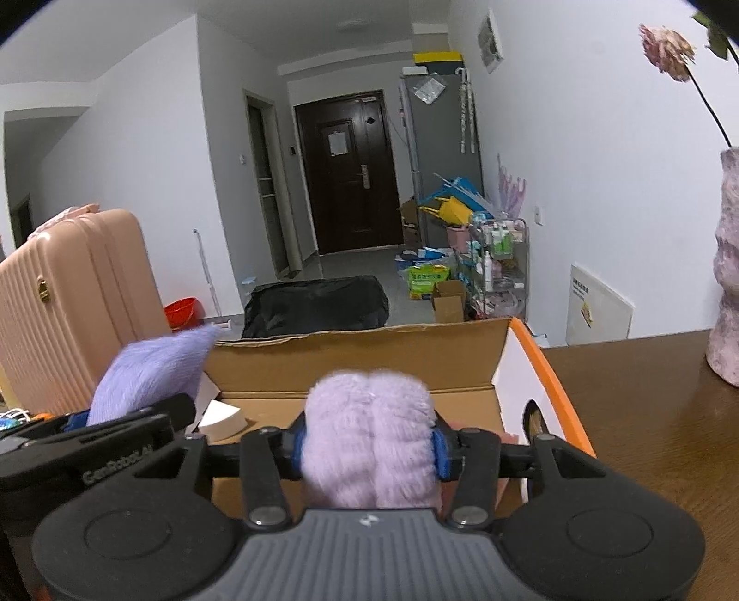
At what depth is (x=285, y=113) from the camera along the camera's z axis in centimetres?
354.2

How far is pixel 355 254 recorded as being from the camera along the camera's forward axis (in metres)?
4.33

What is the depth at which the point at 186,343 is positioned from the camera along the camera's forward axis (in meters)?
0.18

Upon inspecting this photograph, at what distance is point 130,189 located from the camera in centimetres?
218.0

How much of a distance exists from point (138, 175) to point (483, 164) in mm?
2765

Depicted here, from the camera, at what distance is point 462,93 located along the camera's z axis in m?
2.10

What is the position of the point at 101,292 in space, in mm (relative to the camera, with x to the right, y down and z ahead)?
(-271, -41, 266)

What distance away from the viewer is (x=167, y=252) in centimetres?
242.2

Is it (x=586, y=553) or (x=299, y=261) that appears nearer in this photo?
(x=586, y=553)

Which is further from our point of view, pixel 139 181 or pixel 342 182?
pixel 342 182

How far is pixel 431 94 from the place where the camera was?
7.055 ft

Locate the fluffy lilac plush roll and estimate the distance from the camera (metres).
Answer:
(370, 439), 0.100 metres

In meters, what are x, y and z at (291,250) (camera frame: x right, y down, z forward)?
(-0.892, -0.930, 3.719)

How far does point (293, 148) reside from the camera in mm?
3792

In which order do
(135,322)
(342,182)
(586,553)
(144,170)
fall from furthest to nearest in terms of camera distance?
(342,182) → (144,170) → (135,322) → (586,553)

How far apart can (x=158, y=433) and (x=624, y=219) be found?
1048 mm

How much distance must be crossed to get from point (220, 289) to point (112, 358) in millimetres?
2484

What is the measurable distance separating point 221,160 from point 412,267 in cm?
172.3
